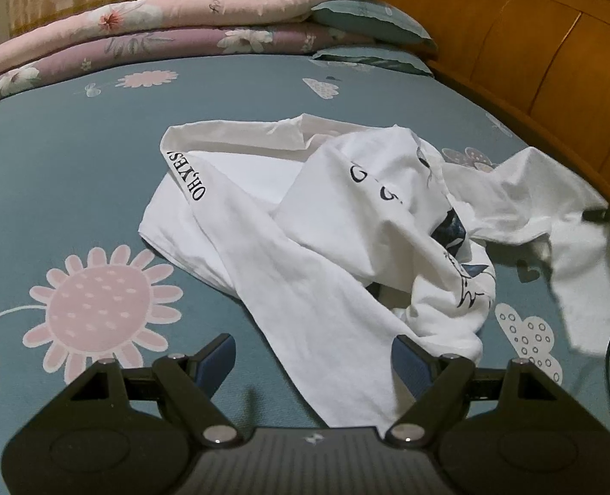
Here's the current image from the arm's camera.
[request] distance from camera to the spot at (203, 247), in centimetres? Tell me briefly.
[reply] I'd estimate 26.4 cm.
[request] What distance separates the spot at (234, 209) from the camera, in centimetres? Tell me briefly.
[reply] 25.5 cm or so.
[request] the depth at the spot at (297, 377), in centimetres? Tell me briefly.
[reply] Maybe 18.7 cm.
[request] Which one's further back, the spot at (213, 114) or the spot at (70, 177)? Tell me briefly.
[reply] My answer is the spot at (213, 114).
